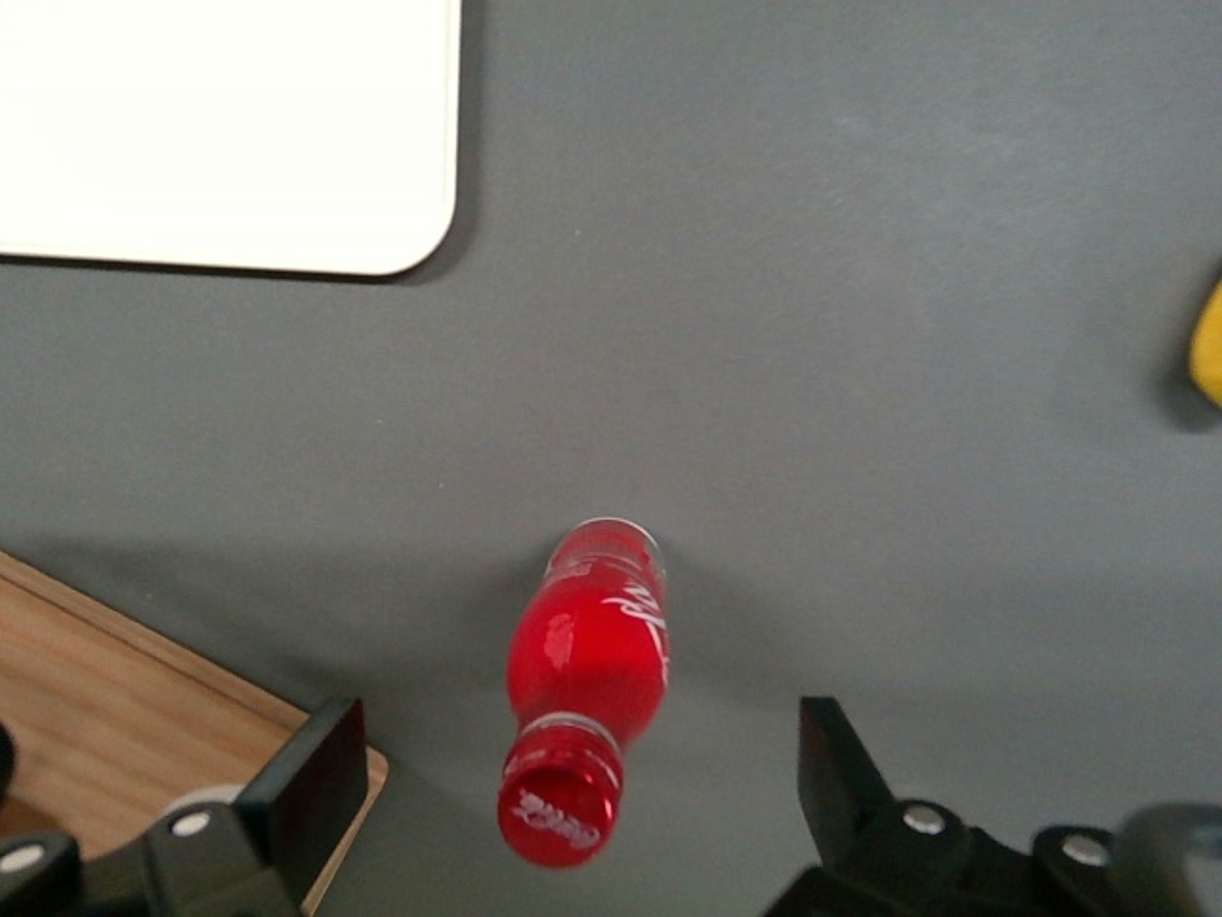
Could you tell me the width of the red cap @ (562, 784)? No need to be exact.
I'd put it at 26 mm.
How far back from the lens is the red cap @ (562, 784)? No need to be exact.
Its depth is about 164 mm.
